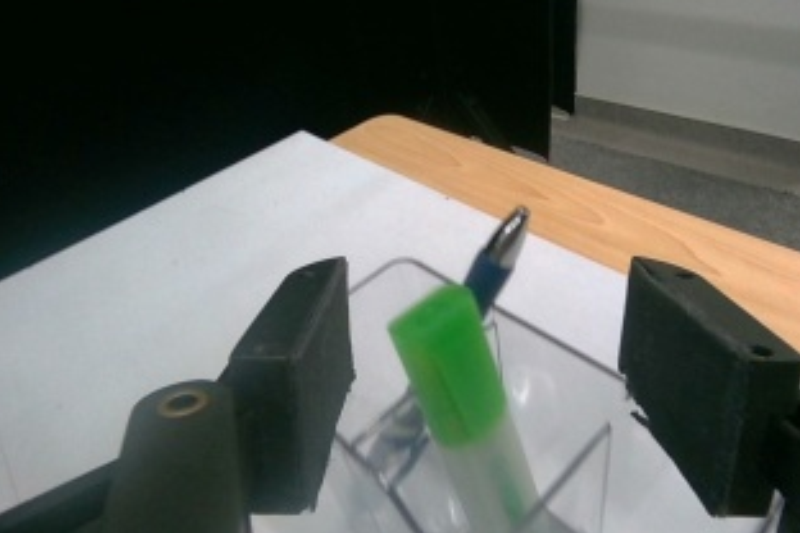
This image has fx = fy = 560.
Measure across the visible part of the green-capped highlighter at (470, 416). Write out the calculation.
True span ≈ 2.1 cm
Opposite edges: (432, 432), (503, 403)
Span in the image = √((503 − 432)² + (432 − 403)²) = 77 px
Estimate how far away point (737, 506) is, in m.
0.075
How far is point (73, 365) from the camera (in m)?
0.324
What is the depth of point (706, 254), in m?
0.349
